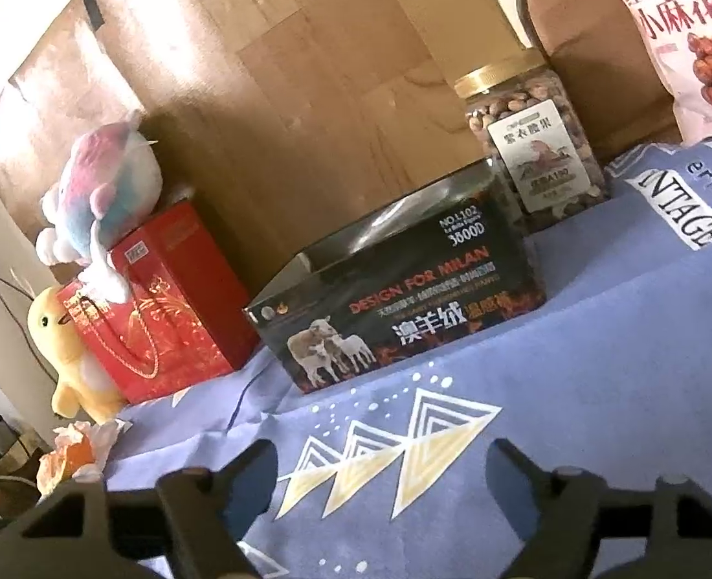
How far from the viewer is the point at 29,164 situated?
1.977 ft

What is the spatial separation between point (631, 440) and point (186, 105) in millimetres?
553

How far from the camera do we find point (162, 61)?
19.71 inches

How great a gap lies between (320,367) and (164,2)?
457mm

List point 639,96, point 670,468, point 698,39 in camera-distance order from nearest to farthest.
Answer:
1. point 670,468
2. point 698,39
3. point 639,96

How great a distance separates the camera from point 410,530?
0.639 feet

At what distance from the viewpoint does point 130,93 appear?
527 mm

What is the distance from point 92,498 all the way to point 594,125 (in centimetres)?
50.4

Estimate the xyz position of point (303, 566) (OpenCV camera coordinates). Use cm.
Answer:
(-2.7, 13.3, 20.7)

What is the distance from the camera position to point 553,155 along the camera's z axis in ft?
1.228

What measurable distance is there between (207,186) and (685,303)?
523 mm

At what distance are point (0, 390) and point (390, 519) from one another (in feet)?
2.546

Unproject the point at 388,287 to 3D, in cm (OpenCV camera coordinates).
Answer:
(2.1, -0.1, 31.1)

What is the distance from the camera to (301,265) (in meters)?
0.447

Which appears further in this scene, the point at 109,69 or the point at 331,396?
the point at 109,69

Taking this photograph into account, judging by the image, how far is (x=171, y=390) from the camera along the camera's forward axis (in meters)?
0.559

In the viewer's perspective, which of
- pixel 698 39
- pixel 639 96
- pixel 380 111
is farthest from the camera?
pixel 380 111

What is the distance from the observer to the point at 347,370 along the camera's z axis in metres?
0.349

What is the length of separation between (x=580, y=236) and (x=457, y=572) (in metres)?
0.268

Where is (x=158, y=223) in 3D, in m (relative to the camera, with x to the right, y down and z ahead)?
(-0.213, -0.074, 0.493)

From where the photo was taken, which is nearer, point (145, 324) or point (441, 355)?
point (441, 355)

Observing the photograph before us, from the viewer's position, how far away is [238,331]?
21.58 inches

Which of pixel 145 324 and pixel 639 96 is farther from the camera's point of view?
pixel 145 324
